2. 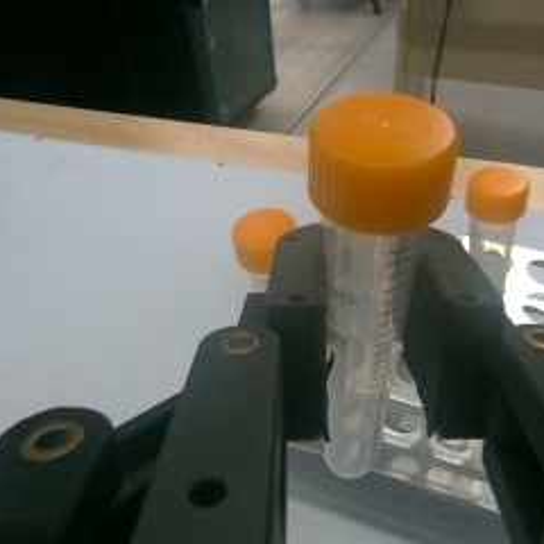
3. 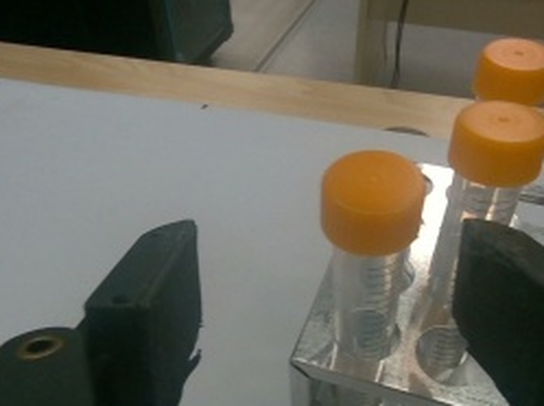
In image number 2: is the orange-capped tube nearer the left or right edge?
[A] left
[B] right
[B]
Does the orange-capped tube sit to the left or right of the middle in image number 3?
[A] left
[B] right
[B]
